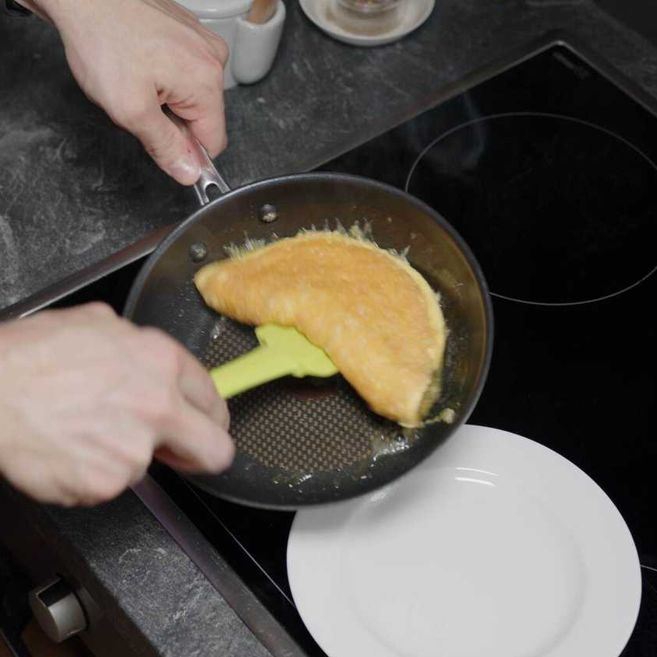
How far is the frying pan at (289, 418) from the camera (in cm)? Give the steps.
Edges: (123, 313), (493, 313)
Actual size ≈ 26.8 cm
Apparent size = 493 − 123 = 370 px
Focal length ≈ 1110 px
Depth = focal length × actual size ÷ apparent size = 1110 × 26.8 ÷ 370 = 80.4 cm
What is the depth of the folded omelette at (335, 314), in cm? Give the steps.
Edges: (205, 265), (431, 408)
Actual size ≈ 19.4 cm
Apparent size = √((431 − 205)² + (408 − 265)²) = 267 px
Depth = focal length × actual size ÷ apparent size = 1110 × 19.4 ÷ 267 = 80.7 cm
